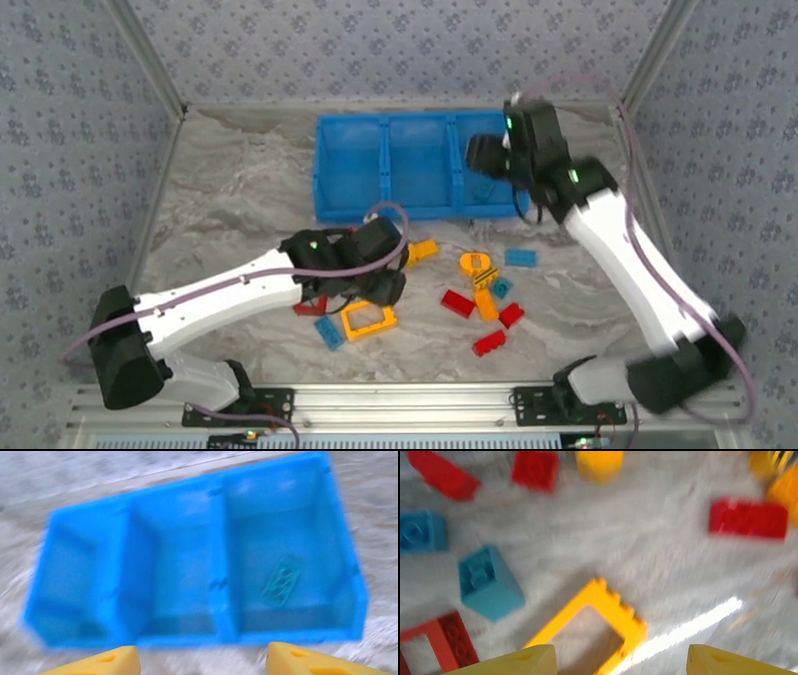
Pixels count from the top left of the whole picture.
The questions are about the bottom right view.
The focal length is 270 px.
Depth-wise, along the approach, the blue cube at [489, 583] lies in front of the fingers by 4.2 inches.
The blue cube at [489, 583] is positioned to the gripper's left.
